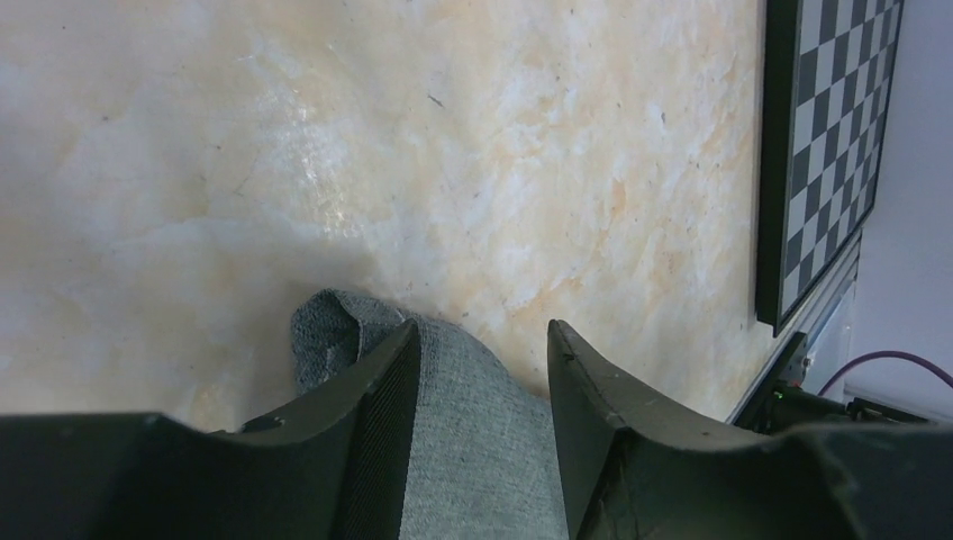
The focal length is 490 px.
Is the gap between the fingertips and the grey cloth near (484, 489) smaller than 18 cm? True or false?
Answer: True
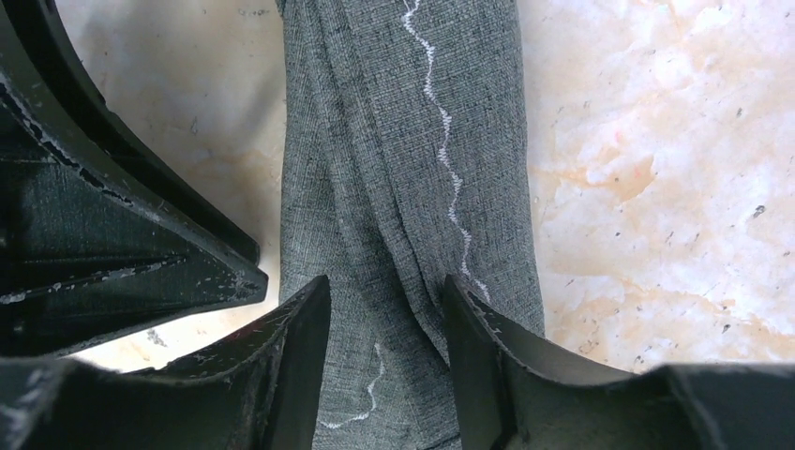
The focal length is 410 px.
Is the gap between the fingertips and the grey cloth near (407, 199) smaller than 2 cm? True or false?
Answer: False
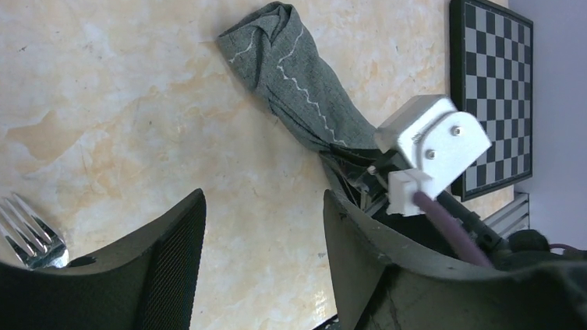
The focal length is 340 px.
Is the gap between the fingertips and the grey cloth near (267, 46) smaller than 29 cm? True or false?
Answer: True
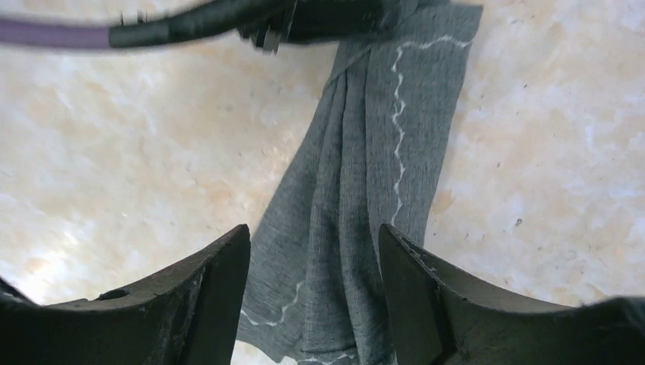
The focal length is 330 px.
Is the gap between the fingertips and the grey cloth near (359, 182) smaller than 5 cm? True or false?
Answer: False
